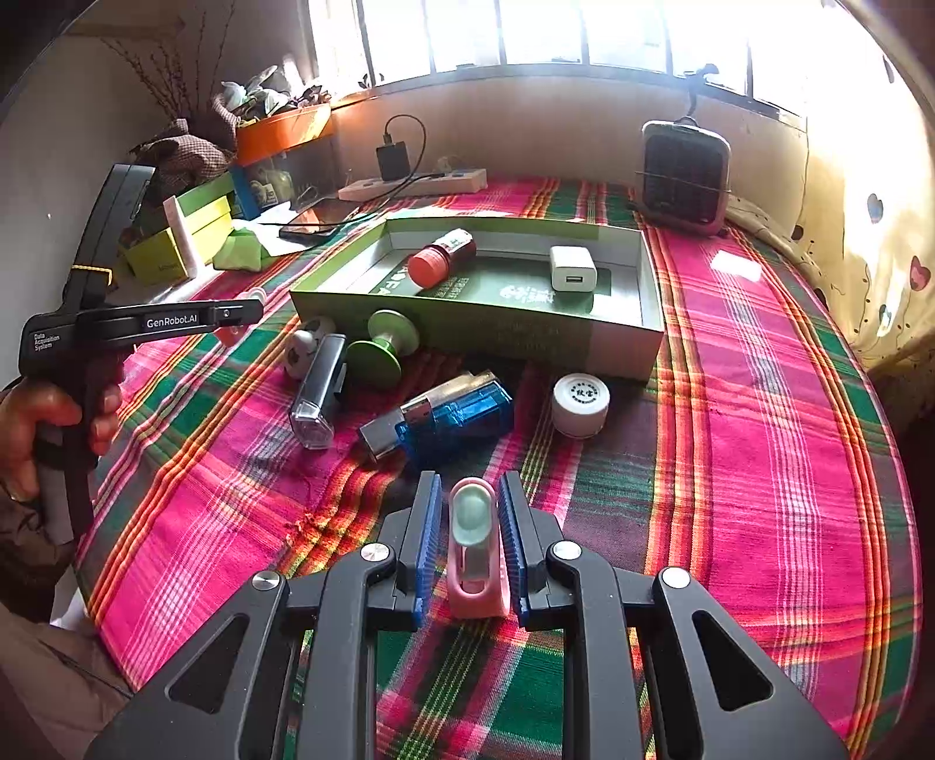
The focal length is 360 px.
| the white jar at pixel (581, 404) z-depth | 15 centimetres. |
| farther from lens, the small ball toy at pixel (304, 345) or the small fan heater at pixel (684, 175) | The small fan heater. |
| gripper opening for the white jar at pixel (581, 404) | 3 centimetres. |
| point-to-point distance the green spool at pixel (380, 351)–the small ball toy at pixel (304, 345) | 6 centimetres. |
